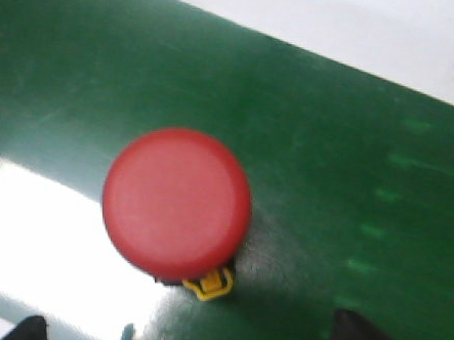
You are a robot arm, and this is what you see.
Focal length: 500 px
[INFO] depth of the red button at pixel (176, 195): 0.129m.
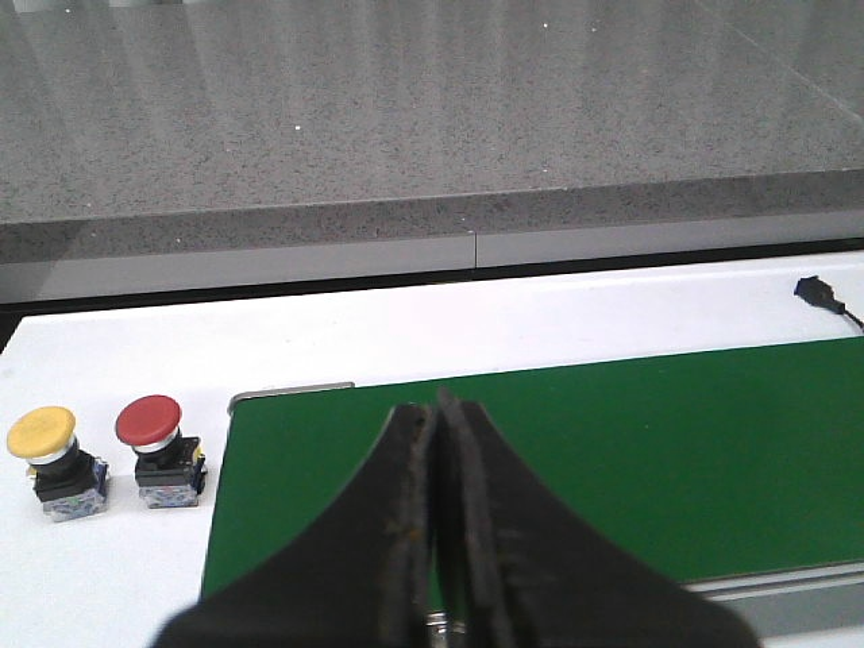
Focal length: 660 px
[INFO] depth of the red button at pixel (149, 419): 0.410m.
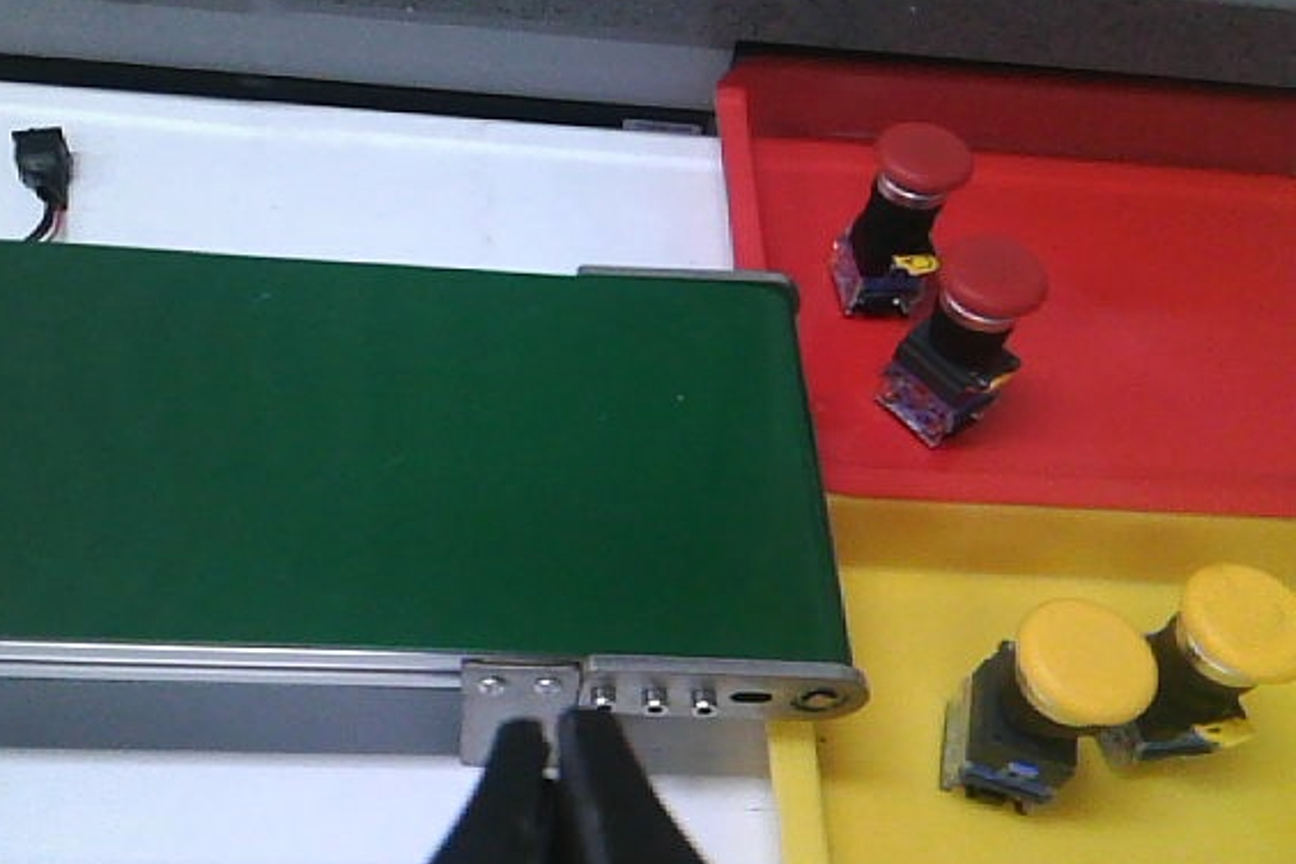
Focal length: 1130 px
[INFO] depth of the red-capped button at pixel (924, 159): 0.432m.
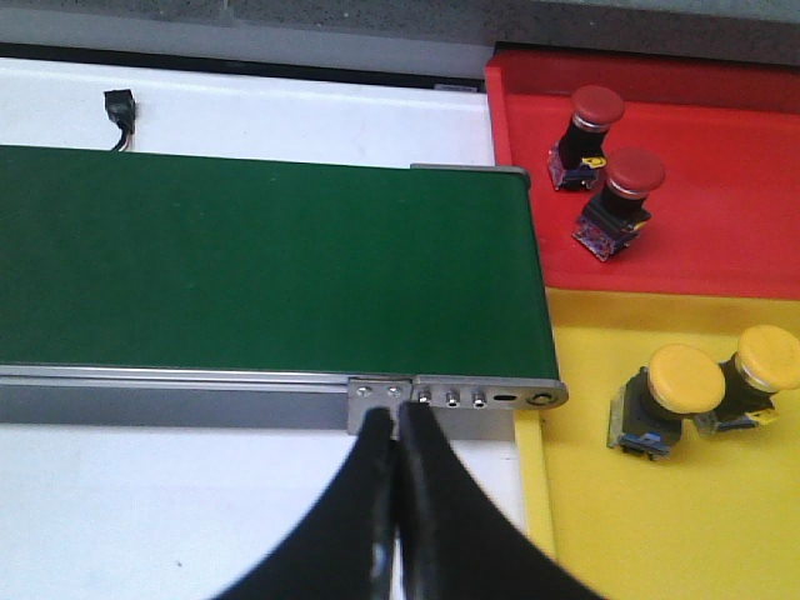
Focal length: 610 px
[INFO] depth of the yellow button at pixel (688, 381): 0.310m.
